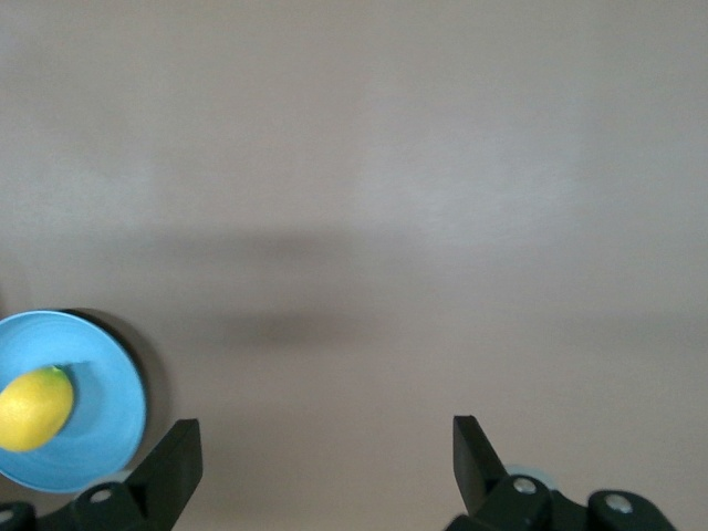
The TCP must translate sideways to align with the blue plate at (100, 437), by 26.6 cm left.
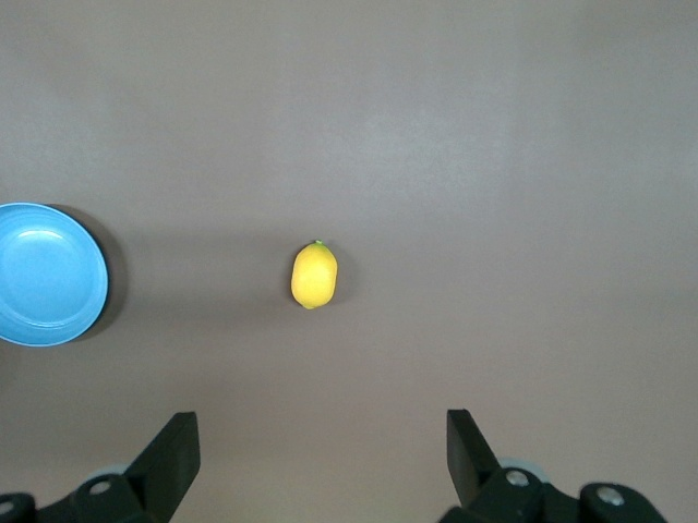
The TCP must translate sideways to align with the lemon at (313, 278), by 3.5 cm left.
